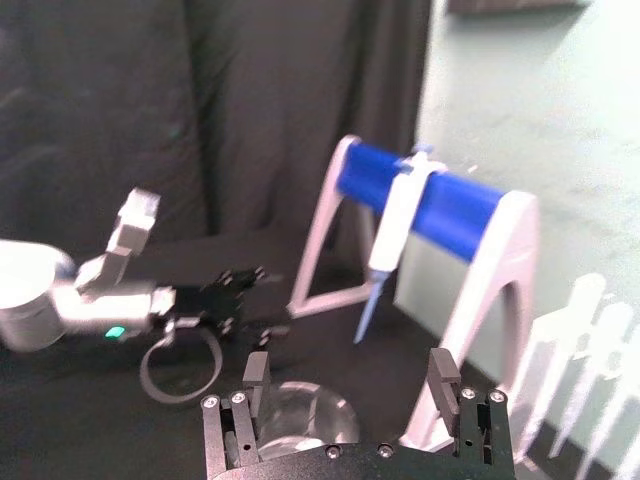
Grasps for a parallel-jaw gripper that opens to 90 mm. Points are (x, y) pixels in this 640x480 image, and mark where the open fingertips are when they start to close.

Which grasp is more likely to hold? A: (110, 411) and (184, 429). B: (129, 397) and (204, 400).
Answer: B

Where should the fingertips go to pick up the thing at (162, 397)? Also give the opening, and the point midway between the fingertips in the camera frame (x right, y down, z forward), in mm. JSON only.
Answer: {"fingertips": [[133, 387], [200, 407]], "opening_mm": 89, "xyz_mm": [-178, 182, 455]}

